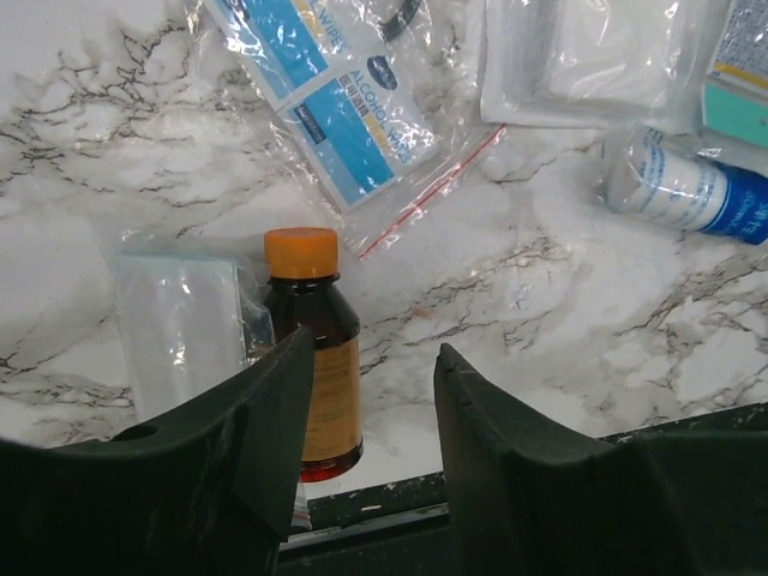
**Question:** The brown bottle sits on which side of the fingers, left or right? Tell me briefly.
**Answer:** Easy: left.

**Question:** fingertips to the brown bottle, forward component along the gripper's pointing direction only? Tell me briefly.
**Answer:** Looks like 4.1cm.

